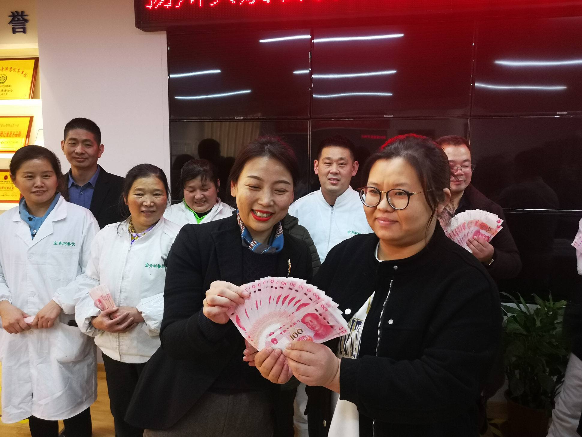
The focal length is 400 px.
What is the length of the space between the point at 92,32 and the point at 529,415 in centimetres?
445

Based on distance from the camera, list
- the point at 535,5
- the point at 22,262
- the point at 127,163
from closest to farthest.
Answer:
the point at 22,262 → the point at 535,5 → the point at 127,163

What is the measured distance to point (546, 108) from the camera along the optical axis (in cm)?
282

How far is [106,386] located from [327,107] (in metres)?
2.88

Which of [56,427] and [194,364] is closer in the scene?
[194,364]

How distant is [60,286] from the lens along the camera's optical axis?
228 cm

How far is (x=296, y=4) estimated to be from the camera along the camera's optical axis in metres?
2.92

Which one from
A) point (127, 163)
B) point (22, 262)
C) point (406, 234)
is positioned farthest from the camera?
point (127, 163)

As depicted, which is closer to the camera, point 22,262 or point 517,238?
point 22,262

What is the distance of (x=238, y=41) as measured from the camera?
10.5 feet

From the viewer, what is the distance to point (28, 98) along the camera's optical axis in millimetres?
4094

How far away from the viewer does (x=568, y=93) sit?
2.78m

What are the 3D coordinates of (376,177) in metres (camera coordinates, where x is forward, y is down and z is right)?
(1.11, -0.12, 0.24)

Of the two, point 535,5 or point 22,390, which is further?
point 535,5

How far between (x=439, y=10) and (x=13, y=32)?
404 cm

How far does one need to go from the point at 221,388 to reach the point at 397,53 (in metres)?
2.64

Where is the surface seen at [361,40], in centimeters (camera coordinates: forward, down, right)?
(300, -134, 54)

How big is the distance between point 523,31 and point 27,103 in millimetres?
4568

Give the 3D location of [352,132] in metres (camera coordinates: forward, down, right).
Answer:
(3.10, -0.67, 0.48)

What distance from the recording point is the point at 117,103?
3.46 metres

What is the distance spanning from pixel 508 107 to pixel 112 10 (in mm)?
3260

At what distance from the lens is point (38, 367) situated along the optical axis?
88.9 inches

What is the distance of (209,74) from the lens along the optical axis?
3.25 meters
